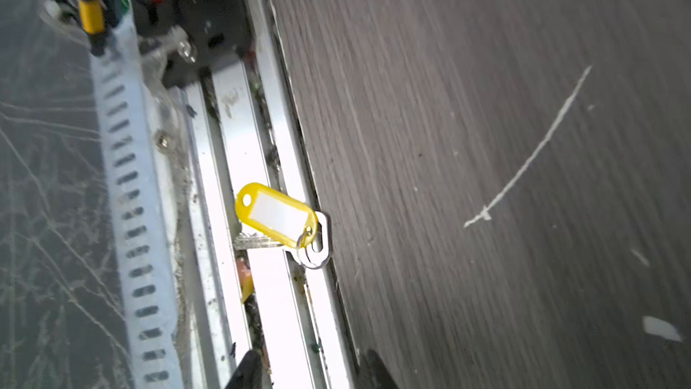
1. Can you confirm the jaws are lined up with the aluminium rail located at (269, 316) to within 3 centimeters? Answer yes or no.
No
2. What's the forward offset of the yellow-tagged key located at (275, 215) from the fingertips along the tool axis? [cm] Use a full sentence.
Along the gripper's pointing direction, the yellow-tagged key located at (275, 215) lies ahead of the fingertips by 7.5 centimeters.
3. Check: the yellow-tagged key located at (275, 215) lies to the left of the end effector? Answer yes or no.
Yes
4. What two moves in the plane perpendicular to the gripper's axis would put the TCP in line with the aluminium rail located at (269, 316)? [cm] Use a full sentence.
To center the aluminium rail located at (269, 316) on the tool axis, the gripper moves 2.0 centimeters to the left and 3.8 centimeters down.
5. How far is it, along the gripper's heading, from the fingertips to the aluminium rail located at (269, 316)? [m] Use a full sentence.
In the gripper's forward direction, the gap from the tips to the aluminium rail located at (269, 316) measures 0.052 meters.
